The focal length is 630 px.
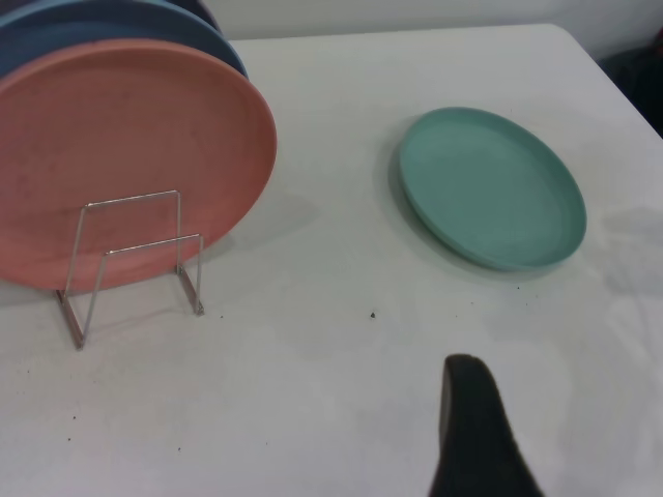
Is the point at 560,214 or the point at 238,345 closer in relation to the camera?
the point at 238,345

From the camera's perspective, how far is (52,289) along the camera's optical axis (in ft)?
1.384

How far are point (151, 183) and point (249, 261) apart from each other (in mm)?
113

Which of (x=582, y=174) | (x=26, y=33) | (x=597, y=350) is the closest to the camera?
(x=26, y=33)

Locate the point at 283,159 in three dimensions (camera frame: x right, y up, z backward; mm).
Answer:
(-51, 88, -584)

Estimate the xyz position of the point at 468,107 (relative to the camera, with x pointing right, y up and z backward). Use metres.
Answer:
(0.149, 0.170, -0.728)

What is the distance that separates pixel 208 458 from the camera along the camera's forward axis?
409 mm

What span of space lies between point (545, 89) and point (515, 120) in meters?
0.092

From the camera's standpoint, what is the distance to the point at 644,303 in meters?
0.617

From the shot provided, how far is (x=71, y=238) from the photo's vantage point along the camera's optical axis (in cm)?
42.5

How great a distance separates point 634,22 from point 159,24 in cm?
87.3

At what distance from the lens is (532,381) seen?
1.716 ft

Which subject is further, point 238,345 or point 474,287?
point 474,287

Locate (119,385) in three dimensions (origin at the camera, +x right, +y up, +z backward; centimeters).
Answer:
(-14.3, -8.5, -41.8)

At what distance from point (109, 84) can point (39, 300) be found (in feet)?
0.564

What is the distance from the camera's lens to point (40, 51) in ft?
1.094

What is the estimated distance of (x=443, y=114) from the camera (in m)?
0.670

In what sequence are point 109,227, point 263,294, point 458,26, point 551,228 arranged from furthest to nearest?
point 458,26 → point 551,228 → point 263,294 → point 109,227

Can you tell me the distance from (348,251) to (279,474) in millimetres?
201

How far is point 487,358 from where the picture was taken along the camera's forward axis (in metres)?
0.522

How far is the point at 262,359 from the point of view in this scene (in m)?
0.460

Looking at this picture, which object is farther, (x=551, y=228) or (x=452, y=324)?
(x=551, y=228)

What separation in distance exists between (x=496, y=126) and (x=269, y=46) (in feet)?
0.844
